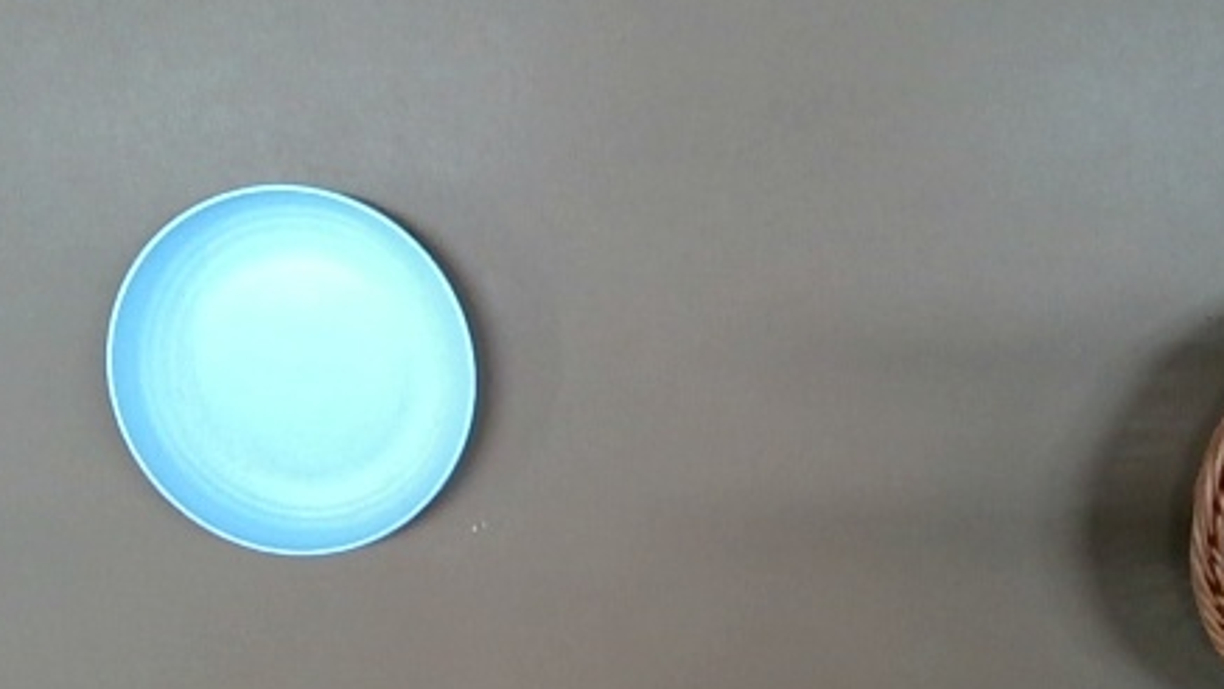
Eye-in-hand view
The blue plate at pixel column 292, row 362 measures 20.1 cm across.
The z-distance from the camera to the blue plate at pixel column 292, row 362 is 60.3 cm.
